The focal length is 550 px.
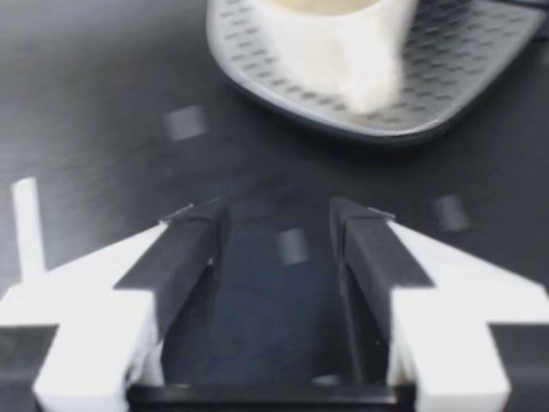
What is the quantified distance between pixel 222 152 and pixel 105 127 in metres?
0.077

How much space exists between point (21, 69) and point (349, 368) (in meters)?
0.279

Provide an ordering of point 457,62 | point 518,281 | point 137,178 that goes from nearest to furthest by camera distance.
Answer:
point 518,281 → point 457,62 → point 137,178

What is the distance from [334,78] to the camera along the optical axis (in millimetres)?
263

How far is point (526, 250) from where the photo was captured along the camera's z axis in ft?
0.950

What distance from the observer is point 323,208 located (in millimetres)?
310

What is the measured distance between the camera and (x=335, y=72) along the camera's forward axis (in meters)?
0.252

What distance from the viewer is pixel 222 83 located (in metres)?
0.336

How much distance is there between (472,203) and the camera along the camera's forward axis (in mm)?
300

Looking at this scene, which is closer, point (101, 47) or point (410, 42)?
point (410, 42)

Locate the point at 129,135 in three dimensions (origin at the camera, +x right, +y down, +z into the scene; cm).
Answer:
(-8.8, -4.9, 33.7)

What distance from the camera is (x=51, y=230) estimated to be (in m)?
0.329

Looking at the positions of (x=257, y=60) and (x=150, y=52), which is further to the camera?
(x=150, y=52)

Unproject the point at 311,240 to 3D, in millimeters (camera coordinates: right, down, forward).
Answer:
(22, 15, 307)

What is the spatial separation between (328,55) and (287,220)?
0.106 meters

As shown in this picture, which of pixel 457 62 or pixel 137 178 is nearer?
pixel 457 62

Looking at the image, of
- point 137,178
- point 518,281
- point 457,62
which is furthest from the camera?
point 137,178

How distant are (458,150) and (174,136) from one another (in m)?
0.166

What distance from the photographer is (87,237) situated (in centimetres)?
32.5

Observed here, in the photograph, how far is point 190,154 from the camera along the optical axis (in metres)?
0.328

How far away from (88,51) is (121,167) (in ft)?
0.278

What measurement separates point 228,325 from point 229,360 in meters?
0.018

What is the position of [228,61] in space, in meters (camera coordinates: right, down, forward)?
(-0.024, -0.084, 0.300)
